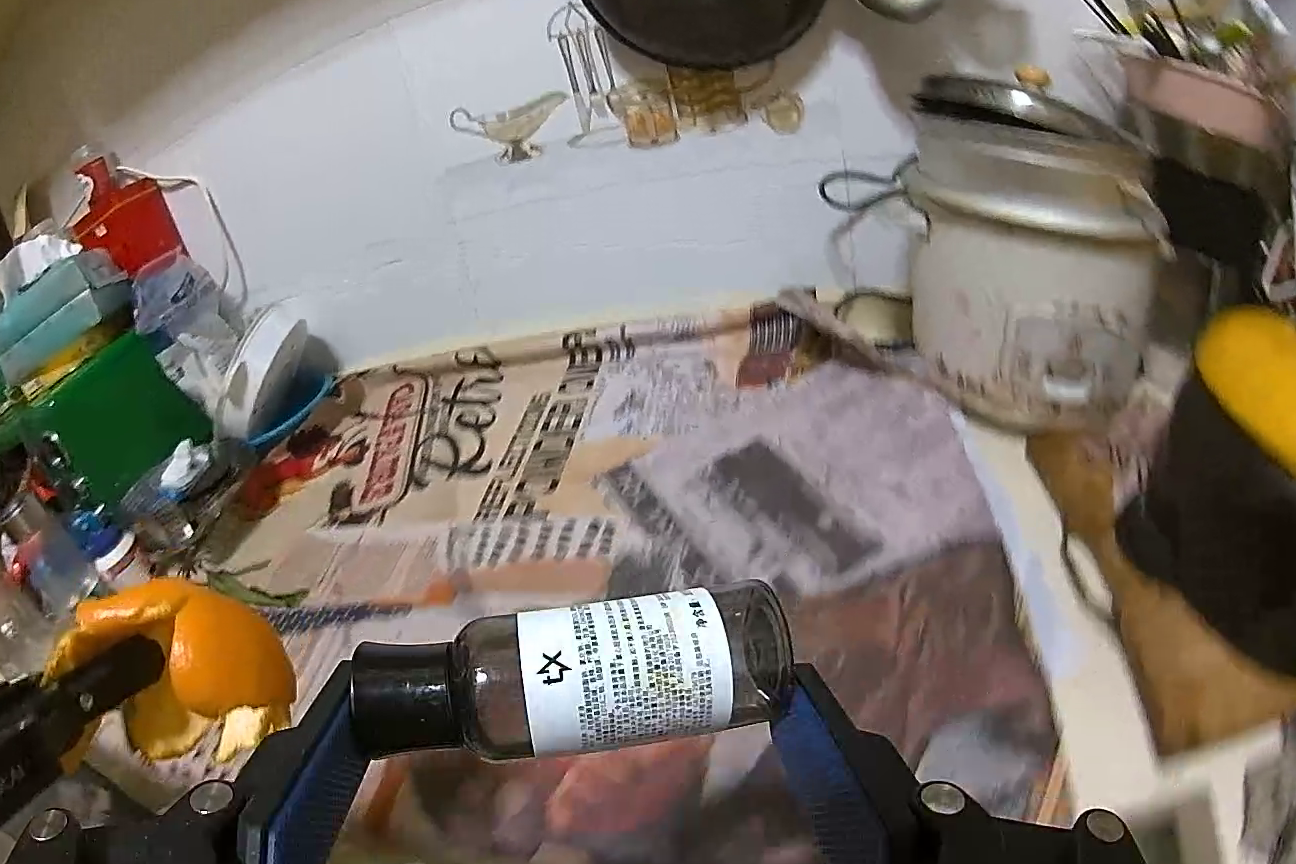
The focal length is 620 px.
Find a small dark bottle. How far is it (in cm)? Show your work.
Location: (607, 674)
Edges: (561, 608), (581, 751)
Apparent span = √((581 - 561)² + (751 - 608)²) = 144 px
True span ≈ 2.5 cm
Depth = focal length · true span / apparent span = 620 · 2.5 / 144 = 10.8 cm
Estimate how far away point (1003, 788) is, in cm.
23.6
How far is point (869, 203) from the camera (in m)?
0.524
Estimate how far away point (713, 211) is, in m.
0.571
